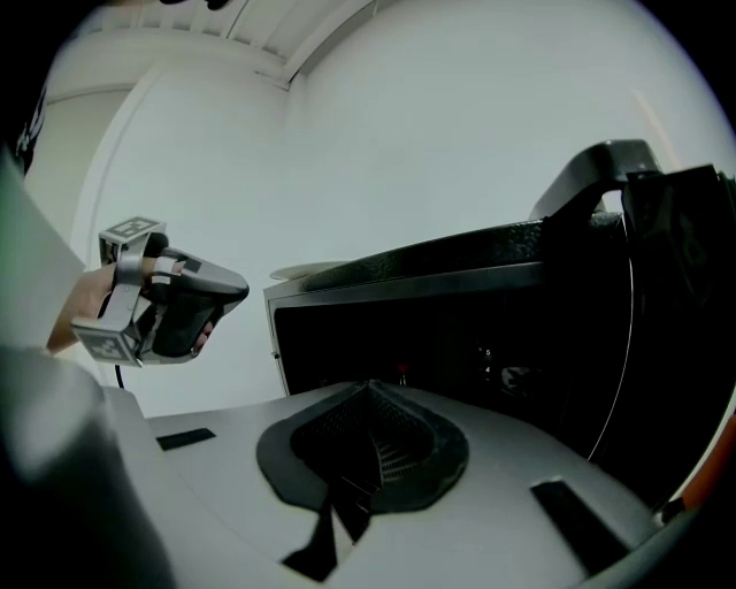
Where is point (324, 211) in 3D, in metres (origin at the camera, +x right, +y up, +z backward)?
(-0.188, 0.352, -0.679)

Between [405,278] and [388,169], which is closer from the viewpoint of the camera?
[405,278]

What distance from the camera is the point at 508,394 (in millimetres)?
103

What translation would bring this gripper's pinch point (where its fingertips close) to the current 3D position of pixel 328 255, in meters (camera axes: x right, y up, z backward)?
(-0.162, 0.211, -0.584)

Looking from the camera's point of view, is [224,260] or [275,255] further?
[275,255]

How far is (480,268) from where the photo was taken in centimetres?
8.0

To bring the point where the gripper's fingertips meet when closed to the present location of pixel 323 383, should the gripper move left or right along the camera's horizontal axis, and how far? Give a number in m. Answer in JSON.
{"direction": "left", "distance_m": 0.078}

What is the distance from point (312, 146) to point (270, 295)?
89.2 cm

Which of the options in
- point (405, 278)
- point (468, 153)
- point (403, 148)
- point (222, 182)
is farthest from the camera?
point (222, 182)

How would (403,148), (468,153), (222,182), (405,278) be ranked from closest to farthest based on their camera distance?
(405,278) → (468,153) → (403,148) → (222,182)

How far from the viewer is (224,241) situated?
0.599m

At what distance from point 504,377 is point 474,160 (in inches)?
18.82

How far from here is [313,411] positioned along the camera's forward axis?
6.6cm

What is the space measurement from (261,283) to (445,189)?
0.782 metres

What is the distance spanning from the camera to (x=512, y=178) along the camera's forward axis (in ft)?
0.931

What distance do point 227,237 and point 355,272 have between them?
0.800 m

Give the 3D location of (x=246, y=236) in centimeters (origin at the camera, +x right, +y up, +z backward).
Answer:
(-55.0, 26.1, -66.4)

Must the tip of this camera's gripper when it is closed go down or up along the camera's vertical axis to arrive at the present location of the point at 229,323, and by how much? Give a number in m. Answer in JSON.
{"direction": "down", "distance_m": 0.068}

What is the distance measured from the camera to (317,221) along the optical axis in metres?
0.709

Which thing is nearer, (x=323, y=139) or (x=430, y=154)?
(x=430, y=154)

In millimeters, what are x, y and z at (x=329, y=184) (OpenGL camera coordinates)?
(-168, 462, -649)

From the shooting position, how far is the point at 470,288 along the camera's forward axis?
84mm

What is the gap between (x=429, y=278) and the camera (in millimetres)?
97

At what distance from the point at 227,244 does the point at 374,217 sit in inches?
24.75

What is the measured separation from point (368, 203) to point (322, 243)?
268 mm

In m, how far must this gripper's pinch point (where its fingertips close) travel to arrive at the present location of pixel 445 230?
0.421

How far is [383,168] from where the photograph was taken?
0.491 meters
